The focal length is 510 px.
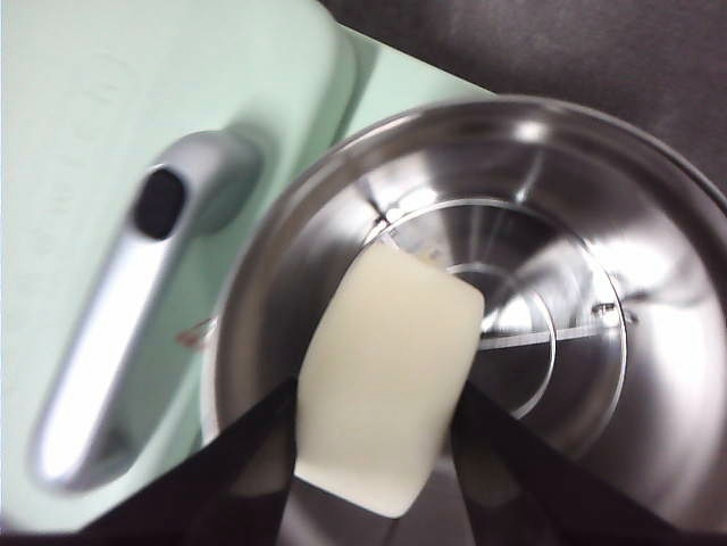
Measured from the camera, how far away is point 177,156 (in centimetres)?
16.6

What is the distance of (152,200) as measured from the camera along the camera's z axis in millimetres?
160

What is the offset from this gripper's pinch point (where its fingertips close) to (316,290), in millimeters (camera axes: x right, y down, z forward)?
(-21, -23, 60)

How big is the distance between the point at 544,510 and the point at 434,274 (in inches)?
2.12

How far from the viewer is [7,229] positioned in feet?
0.680

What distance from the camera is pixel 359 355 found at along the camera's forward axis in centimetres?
10.5

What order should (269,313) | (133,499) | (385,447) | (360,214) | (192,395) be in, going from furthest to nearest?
(192,395)
(360,214)
(269,313)
(385,447)
(133,499)

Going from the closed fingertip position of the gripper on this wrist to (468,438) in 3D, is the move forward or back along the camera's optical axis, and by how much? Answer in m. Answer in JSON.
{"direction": "back", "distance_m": 0.021}

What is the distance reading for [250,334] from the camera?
0.156m

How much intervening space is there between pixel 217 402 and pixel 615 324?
144 millimetres

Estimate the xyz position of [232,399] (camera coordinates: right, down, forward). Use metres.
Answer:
(-0.040, 0.037, 0.146)

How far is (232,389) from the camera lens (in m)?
0.147

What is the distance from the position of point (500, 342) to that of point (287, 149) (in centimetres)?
11.2

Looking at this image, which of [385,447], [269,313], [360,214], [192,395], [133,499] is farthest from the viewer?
[192,395]

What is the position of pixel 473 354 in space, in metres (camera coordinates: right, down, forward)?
(0.021, 0.018, 0.109)

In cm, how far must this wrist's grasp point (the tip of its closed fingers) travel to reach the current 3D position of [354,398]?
2.1

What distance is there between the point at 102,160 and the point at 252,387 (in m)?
0.114

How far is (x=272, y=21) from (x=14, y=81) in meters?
0.107

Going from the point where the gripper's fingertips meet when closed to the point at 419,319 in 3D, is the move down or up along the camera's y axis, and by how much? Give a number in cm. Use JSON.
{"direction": "up", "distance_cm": 2.0}

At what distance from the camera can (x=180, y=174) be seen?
163mm

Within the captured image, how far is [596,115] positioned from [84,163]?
0.602ft

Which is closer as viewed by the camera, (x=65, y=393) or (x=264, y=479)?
(x=264, y=479)

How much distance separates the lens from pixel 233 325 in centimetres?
14.9

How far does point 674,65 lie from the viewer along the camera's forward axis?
253 mm

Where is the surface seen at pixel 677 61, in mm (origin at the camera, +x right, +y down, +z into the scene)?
(150, -103, 252)

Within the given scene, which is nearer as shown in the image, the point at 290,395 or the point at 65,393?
the point at 290,395

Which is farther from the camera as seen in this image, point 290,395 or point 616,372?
point 616,372
